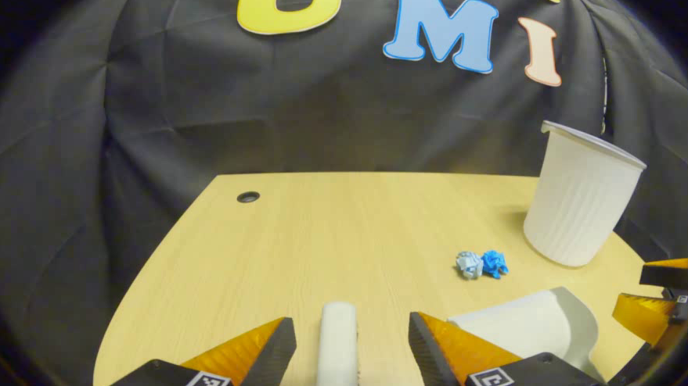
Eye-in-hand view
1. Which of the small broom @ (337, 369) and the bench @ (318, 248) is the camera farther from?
the bench
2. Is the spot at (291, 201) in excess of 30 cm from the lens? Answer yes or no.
yes
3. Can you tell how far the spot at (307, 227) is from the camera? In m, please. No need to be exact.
about 0.47 m
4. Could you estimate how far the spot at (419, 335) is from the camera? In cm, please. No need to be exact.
about 11 cm
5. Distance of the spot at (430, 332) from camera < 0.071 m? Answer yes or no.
no
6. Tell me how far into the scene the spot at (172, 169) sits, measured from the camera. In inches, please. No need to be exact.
about 26 in
